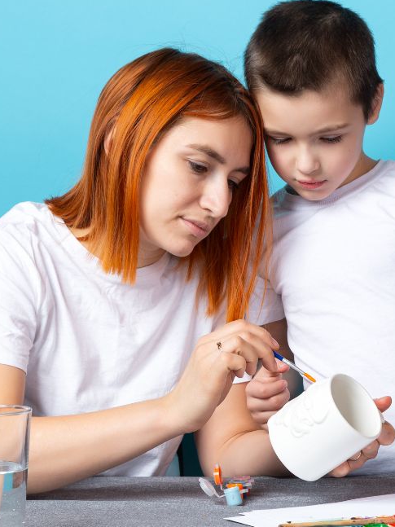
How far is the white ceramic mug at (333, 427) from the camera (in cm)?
84.2
